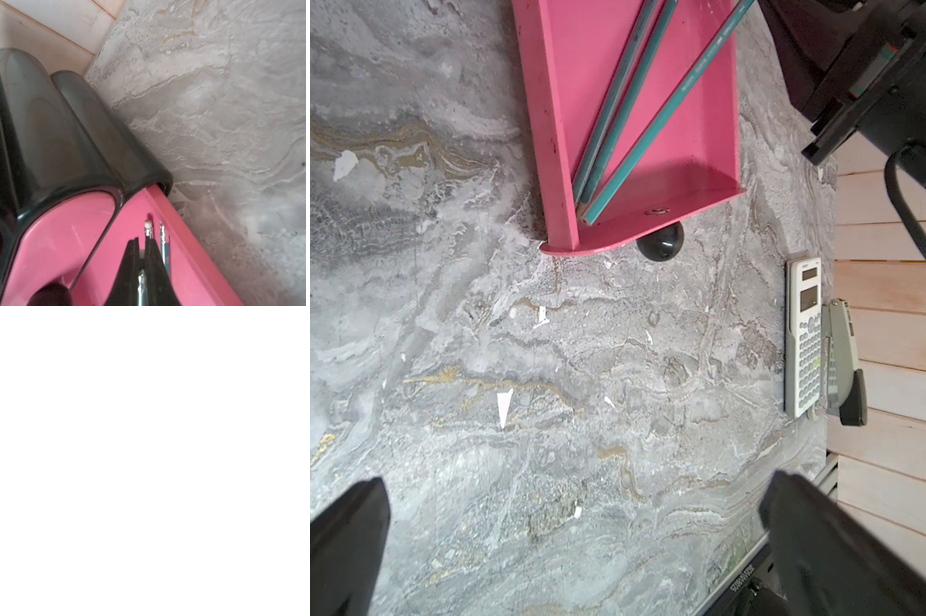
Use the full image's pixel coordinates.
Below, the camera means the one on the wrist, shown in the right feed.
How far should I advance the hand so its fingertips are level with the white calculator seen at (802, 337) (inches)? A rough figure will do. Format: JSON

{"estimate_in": 12}

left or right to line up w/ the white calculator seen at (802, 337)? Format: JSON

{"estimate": "right"}

